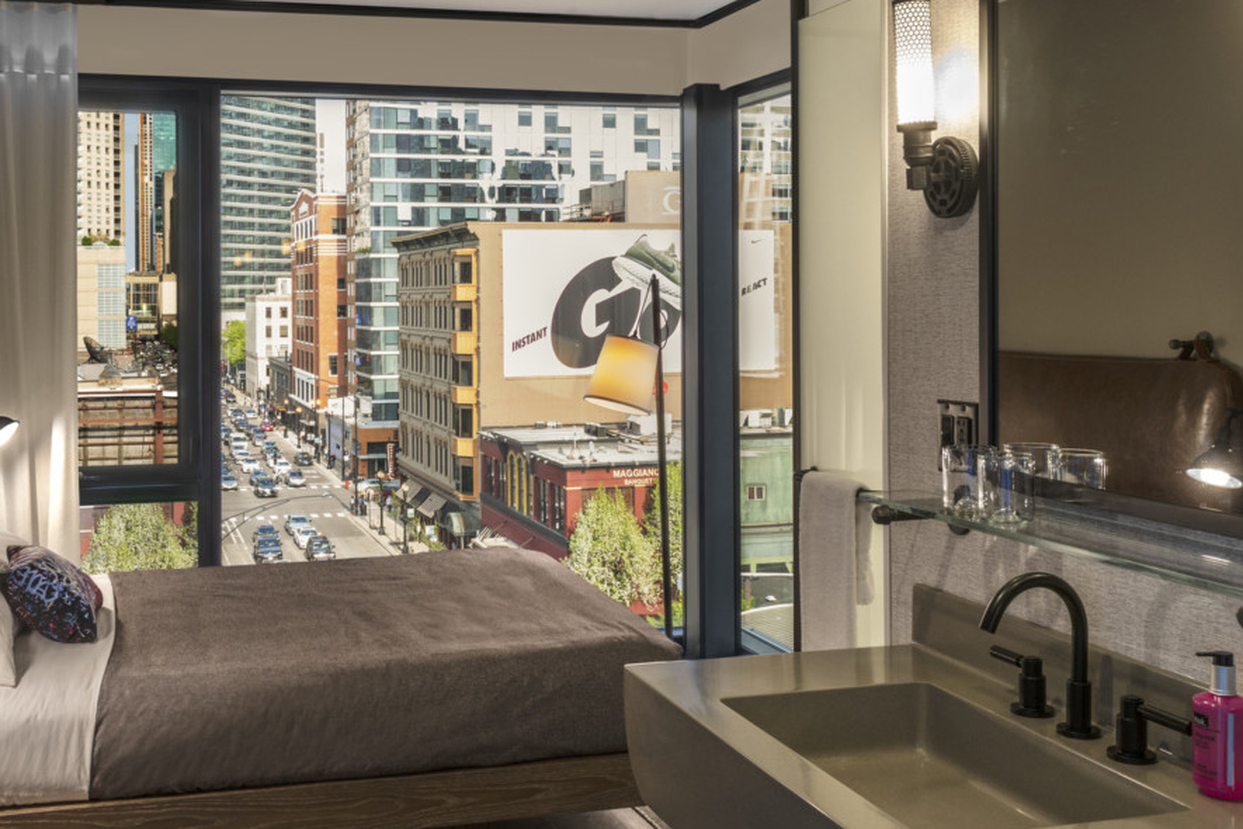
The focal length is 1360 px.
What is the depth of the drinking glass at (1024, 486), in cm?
203.1
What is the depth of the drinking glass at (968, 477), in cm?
210.7
